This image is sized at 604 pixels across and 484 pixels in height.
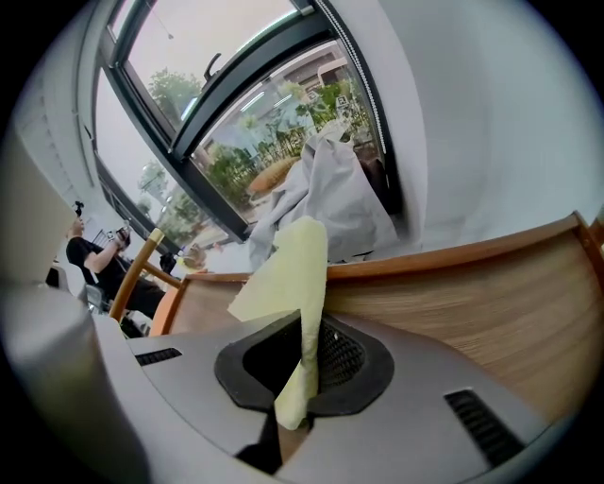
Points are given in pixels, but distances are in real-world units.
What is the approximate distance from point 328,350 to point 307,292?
42 millimetres

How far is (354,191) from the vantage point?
0.241 metres

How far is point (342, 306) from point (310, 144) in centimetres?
35.4

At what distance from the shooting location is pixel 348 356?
0.063 m

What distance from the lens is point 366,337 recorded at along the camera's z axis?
0.215 feet

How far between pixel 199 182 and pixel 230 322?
2.760 feet

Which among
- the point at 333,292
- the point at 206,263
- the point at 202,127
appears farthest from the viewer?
the point at 206,263

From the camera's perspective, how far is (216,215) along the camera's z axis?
747 millimetres

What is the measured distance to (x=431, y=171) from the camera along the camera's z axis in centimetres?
16.2

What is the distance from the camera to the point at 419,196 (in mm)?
230

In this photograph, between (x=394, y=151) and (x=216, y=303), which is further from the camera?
(x=394, y=151)

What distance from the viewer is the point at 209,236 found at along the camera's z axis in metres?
1.273

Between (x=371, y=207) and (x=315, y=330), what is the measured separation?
8.61 inches

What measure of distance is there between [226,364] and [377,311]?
94 millimetres

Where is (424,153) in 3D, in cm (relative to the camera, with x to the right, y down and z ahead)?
(17.1, -12.9, 15.6)

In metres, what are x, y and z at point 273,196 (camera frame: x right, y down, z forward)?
(-0.142, -0.182, 0.552)

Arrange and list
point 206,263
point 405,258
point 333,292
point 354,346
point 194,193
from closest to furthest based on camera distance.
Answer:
point 354,346
point 405,258
point 333,292
point 194,193
point 206,263

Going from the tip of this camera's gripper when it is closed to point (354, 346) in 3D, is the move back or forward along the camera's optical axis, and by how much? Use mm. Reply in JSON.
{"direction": "back", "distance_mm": 45}

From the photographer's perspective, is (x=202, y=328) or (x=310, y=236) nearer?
(x=310, y=236)

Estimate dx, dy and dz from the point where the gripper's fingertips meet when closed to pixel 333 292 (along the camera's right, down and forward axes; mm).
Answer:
(28, -10, 6)

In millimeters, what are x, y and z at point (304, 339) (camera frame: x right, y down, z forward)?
(-3, 70, 89)

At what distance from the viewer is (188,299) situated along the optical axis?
0.237 meters

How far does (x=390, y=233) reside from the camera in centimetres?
25.7

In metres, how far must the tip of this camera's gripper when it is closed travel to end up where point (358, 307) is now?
0.045

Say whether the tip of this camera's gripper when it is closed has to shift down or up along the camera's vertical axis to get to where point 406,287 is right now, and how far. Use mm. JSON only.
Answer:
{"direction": "up", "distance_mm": 20}

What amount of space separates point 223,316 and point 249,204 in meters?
0.927

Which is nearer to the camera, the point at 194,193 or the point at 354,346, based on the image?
the point at 354,346
